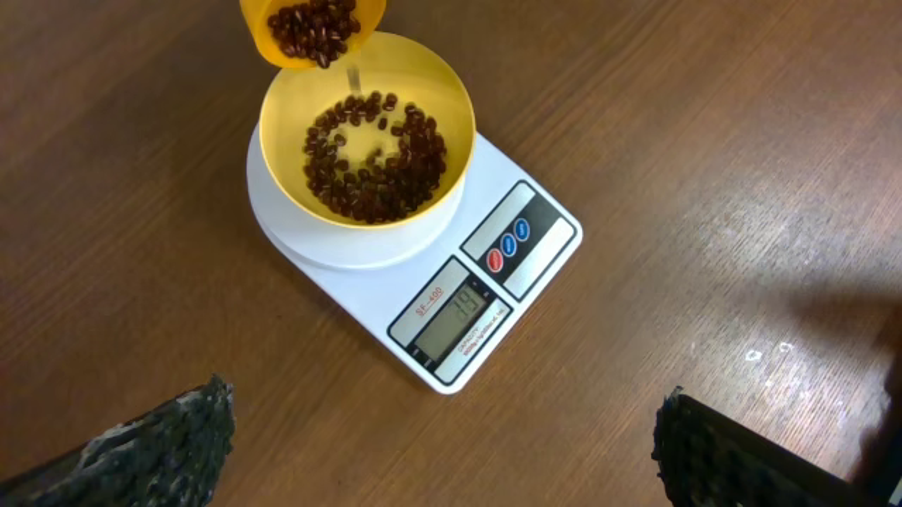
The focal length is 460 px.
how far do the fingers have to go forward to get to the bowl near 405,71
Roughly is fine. Still 24 cm.
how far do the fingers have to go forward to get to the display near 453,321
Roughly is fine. Still 18 cm.
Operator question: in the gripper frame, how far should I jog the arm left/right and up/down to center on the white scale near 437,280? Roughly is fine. Move 1 cm to the left and 8 cm down.
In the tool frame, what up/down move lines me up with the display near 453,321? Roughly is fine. The up/down offset of the display near 453,321 from the tool axis, in the tool frame, is 10 cm down.
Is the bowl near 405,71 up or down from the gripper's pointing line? For pointing at the bowl near 405,71, the required vertical shift in the gripper's frame is up.
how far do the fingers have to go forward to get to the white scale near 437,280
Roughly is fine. Still 19 cm.
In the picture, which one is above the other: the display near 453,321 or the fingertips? The display near 453,321 appears above the fingertips in the picture.
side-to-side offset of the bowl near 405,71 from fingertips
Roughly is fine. Close to 3 cm to the left.
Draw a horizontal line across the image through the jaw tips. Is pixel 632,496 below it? Yep.
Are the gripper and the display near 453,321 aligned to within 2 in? Nope.
